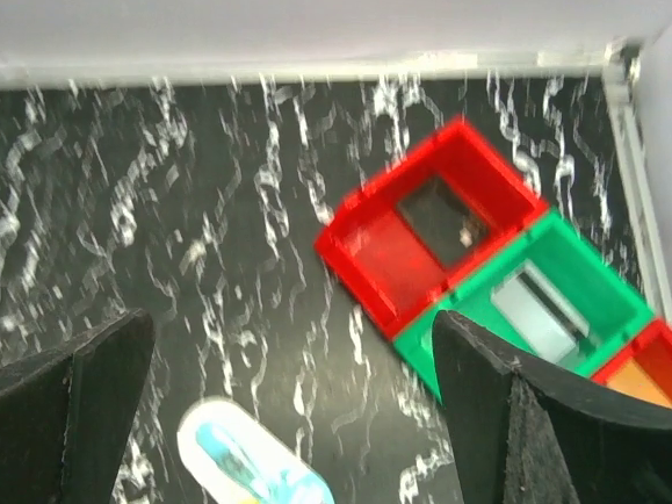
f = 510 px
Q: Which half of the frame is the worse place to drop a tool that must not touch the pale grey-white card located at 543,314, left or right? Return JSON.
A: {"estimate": "right"}
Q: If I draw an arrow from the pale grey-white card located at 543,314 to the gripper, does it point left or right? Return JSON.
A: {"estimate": "left"}
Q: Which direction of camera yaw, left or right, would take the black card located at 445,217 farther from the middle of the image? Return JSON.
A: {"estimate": "left"}
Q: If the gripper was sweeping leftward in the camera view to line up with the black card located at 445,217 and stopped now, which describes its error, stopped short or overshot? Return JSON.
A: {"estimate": "overshot"}
